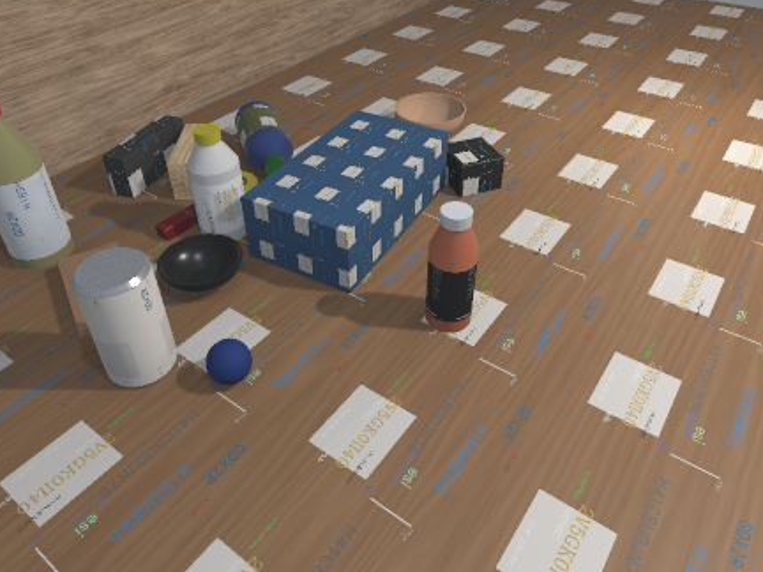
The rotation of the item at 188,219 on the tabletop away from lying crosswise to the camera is 53 deg.
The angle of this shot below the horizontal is 42 deg.
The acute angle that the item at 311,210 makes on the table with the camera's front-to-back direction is 29 deg.
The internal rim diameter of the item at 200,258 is 8.8 cm.
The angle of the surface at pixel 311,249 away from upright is 0 deg.
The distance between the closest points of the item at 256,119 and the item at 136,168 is 7.5 cm.
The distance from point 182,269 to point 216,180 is 10.9 cm.
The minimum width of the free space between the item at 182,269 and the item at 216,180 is 2.1 cm.
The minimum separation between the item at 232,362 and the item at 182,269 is 8.6 cm.
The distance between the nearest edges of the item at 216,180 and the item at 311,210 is 3.2 cm.
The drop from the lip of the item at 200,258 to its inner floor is 2.9 cm.
